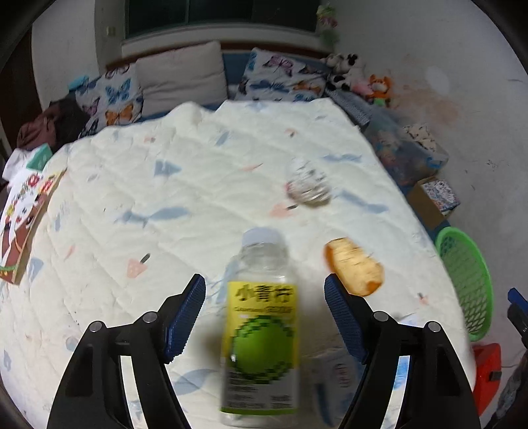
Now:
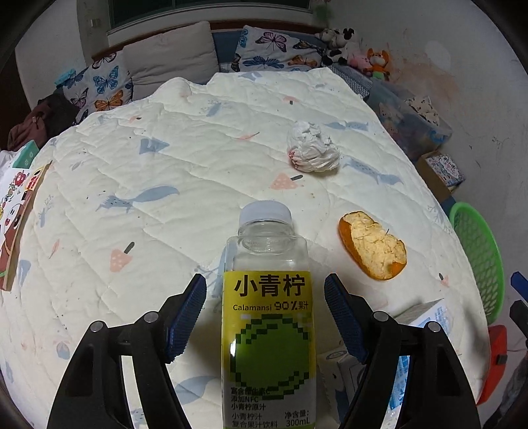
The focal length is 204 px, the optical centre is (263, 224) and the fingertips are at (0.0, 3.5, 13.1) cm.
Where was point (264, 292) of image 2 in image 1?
[259, 298]
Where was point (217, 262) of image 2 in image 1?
[221, 276]
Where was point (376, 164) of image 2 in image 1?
[365, 195]
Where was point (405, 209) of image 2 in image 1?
[388, 235]
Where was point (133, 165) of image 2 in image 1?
[148, 185]
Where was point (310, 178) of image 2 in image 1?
[303, 207]
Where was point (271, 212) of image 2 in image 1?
[268, 237]
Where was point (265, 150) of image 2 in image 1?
[266, 181]
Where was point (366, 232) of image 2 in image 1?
[349, 256]
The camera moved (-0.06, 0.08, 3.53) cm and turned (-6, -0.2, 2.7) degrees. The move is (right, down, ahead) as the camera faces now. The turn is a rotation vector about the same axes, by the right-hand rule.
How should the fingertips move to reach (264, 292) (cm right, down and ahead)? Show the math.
In image 1: (259, 298)
Lens distortion: too large to triangulate
Estimated depth ≈ 10.7 cm
Right of the camera = (x - centre x) · depth / focal length = (264 - 263) · 10.7 / 204 = 0.1 cm
Down from the camera = (y - centre y) · depth / focal length = (292 - 224) · 10.7 / 204 = 3.6 cm
From the fingertips = (right, down, depth) - fingertips = (0.1, 3.6, 10.7) - (0.0, 3.5, 13.1) = (0.1, 0.1, -2.4) cm
Would closing now pinch that exact spot? yes
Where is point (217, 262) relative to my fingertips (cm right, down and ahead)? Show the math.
In image 1: (221, 276)
Lens distortion: small
Without the rotation = (221, 276) rotated by (6, 0.2, -2.7) degrees = (225, 256)
Disparity in x = 225 - 217 = 8 px, too small to triangulate
Estimated depth ≈ 15.9 cm
Right of the camera ≈ -3.7 cm
Down from the camera ≈ 3.1 cm
From the fingertips = (right, down, depth) - fingertips = (-3.7, 3.1, 15.9) - (0.0, 3.5, 13.1) = (-3.7, -0.4, 2.8) cm
Would closing now pinch that exact spot? no
